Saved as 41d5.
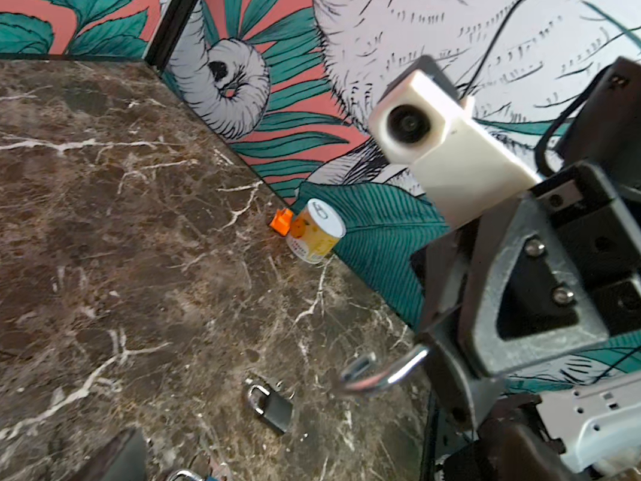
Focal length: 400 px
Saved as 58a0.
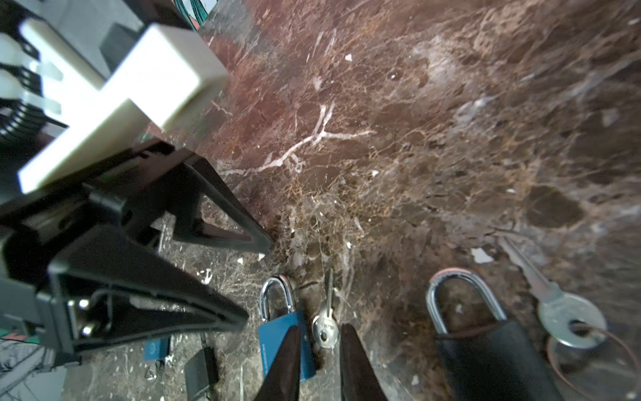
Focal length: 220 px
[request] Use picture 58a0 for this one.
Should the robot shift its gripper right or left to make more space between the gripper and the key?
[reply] left
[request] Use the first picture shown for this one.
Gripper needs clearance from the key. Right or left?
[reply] right
